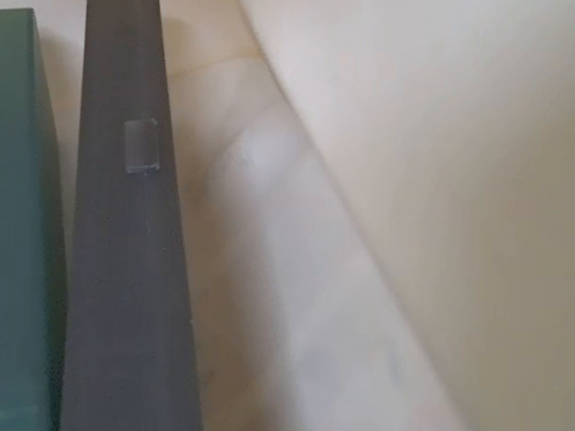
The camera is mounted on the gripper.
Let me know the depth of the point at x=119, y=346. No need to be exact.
9 centimetres or so.

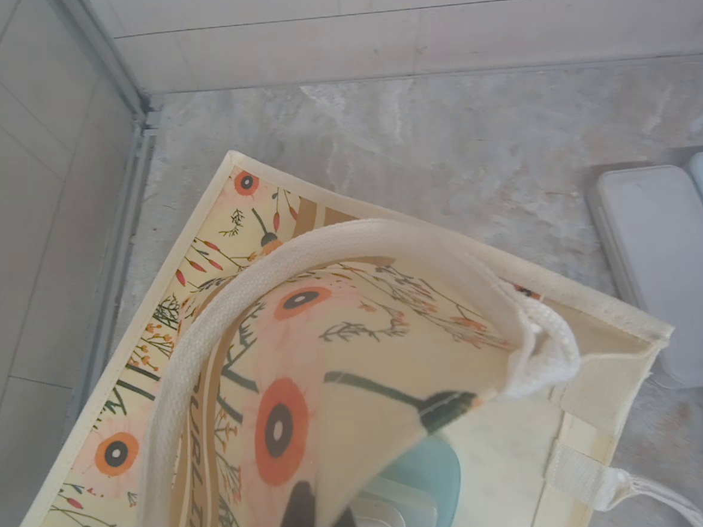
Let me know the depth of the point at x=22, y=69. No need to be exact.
38 centimetres or so.

